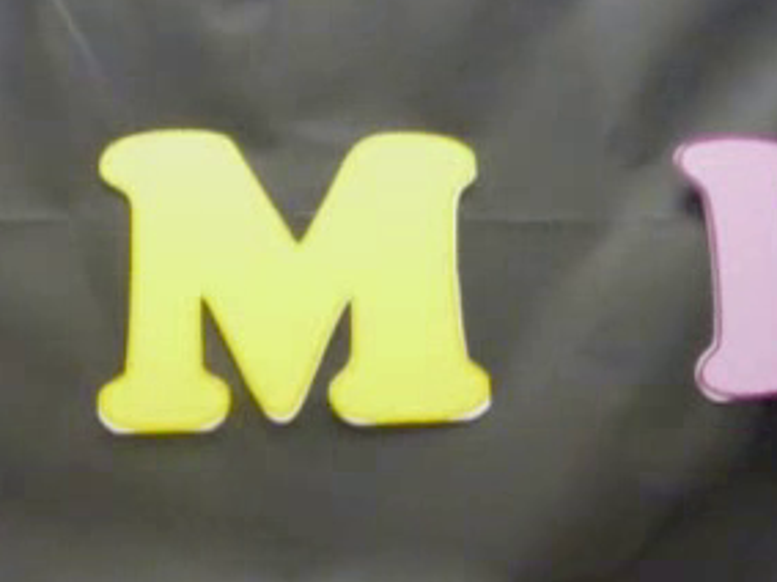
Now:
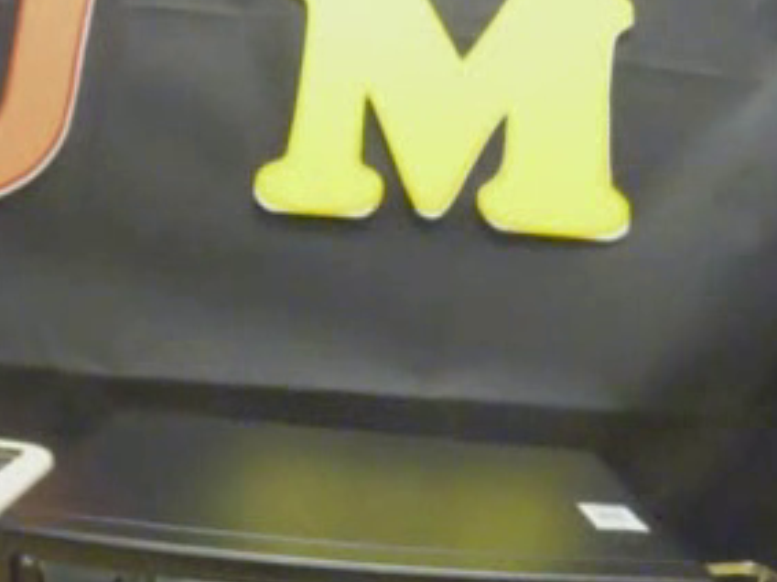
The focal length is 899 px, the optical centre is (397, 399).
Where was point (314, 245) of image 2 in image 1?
[167, 460]
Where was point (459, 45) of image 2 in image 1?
[294, 227]
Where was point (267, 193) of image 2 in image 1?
[112, 414]
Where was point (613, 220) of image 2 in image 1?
[472, 397]
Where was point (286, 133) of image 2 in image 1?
[124, 347]
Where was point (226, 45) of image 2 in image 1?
[52, 254]
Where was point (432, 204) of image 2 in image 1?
[282, 407]
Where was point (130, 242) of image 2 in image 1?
out of view
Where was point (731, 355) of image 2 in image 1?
[612, 515]
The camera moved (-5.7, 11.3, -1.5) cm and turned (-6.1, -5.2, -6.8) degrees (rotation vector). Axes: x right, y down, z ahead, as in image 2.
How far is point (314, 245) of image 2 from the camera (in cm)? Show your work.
In image 1: (167, 460)
Lens distortion: too large to triangulate
Depth: about 77.6 cm
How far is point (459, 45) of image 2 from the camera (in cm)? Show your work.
In image 1: (294, 227)
Lens distortion: too large to triangulate
Depth: about 78.9 cm
